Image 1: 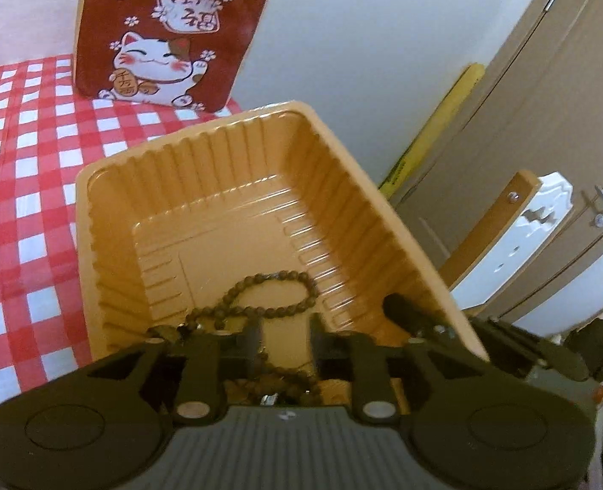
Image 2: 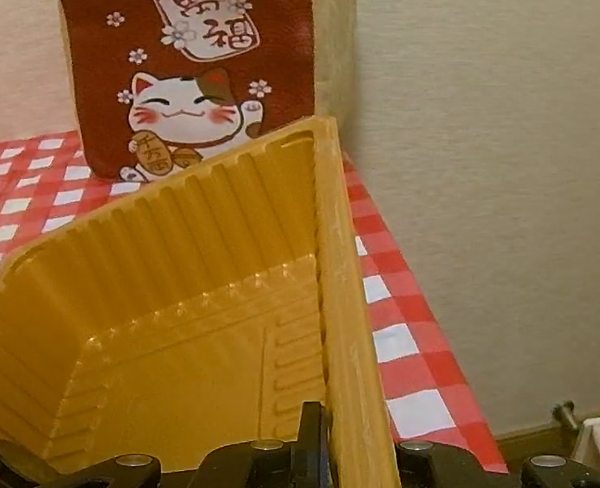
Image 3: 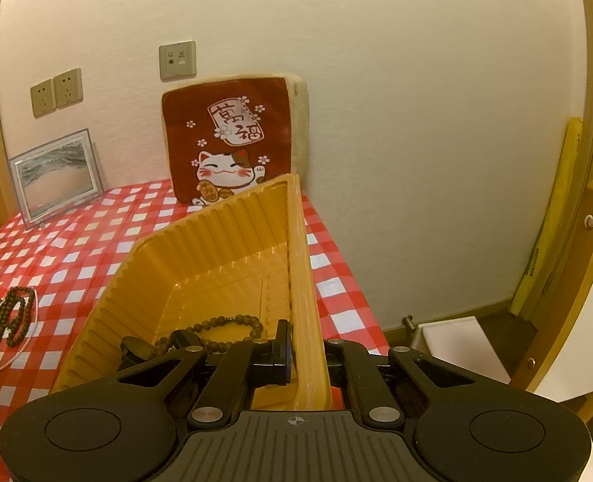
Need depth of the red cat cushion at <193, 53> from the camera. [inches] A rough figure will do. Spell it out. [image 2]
Nineteen inches.

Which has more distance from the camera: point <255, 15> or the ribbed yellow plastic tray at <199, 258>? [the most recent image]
Point <255, 15>.

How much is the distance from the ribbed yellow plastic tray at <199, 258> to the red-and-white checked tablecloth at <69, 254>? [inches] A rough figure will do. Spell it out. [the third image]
Eleven inches.

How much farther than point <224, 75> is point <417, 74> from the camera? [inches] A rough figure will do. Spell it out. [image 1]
Twenty-five inches.

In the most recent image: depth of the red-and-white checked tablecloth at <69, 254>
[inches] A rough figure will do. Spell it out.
Sixteen inches.

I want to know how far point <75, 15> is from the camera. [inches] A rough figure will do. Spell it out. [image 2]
Twenty inches.

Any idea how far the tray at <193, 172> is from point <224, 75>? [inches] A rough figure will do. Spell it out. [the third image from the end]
Eight inches.

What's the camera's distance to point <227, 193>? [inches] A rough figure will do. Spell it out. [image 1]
Twelve inches.

